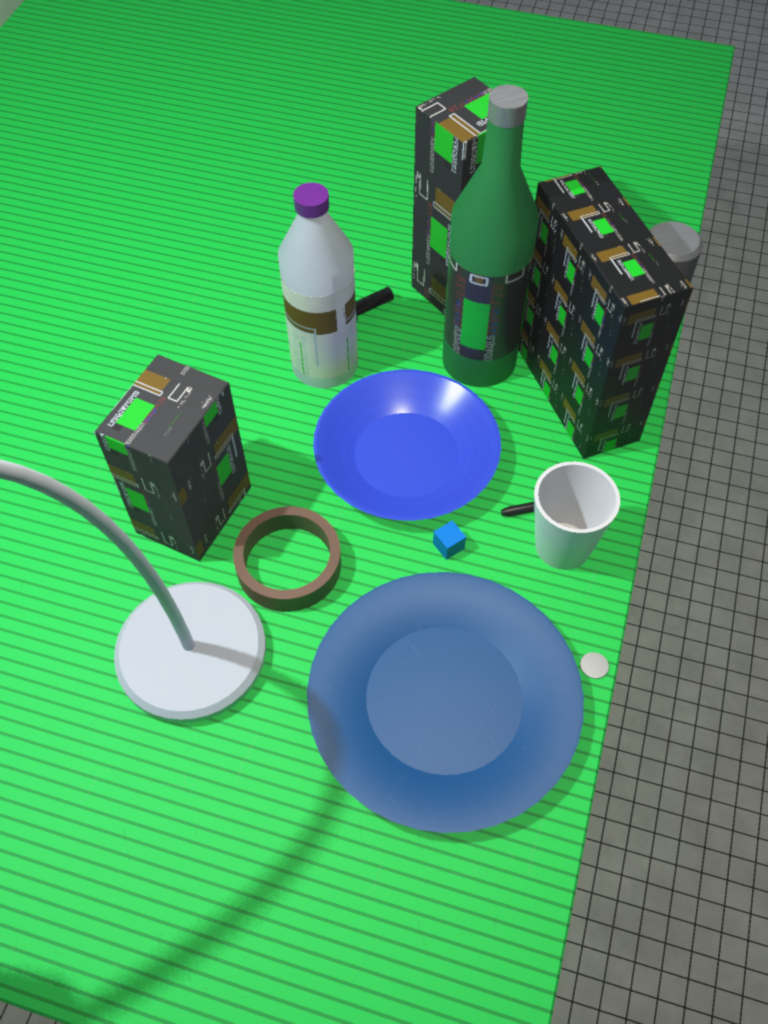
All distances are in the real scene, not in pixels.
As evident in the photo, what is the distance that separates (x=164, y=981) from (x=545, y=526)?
0.450 meters

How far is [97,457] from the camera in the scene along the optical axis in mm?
952

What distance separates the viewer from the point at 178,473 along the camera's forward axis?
0.784 meters

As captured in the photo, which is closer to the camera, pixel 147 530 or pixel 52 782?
pixel 52 782

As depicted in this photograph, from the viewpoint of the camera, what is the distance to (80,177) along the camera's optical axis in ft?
3.847

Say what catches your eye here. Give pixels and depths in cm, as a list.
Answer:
- box [599,311]: 82.1 cm

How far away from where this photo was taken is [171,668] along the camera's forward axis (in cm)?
81.5

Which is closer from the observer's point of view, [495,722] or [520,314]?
[495,722]

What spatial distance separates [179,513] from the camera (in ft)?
2.708

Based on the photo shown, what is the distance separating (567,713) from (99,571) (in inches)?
16.71

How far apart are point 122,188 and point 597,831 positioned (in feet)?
3.576

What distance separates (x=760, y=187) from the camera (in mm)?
2217

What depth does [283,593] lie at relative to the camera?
0.845 metres

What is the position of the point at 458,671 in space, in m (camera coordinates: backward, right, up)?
(-0.827, 0.062, -0.133)

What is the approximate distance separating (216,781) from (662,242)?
617 millimetres

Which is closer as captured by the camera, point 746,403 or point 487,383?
point 487,383

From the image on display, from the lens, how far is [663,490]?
178.0 cm

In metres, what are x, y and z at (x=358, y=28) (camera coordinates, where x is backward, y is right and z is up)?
(-1.333, -0.034, 0.649)
